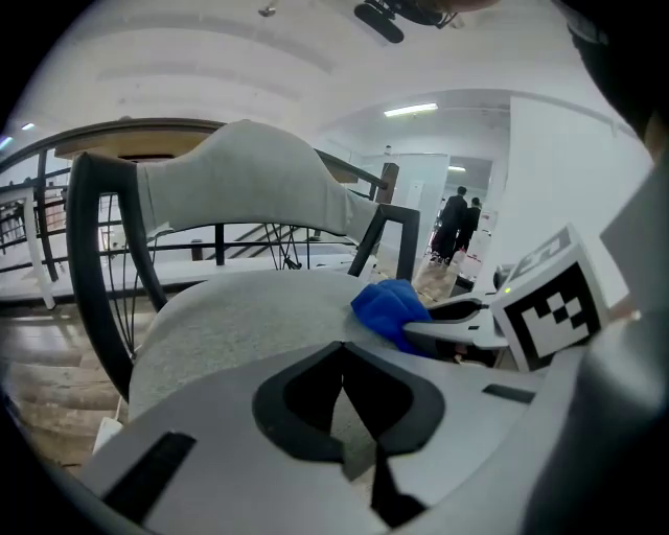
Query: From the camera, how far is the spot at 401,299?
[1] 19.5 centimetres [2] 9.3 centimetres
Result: [1] 19.5 centimetres
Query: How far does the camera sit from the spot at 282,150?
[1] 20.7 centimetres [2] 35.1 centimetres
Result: [2] 35.1 centimetres
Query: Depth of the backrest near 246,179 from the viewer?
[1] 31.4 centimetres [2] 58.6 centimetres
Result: [1] 31.4 centimetres
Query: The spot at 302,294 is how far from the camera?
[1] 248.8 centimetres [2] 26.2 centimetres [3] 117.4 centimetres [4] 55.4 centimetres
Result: [2] 26.2 centimetres
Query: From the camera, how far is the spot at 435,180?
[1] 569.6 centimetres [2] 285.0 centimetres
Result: [2] 285.0 centimetres
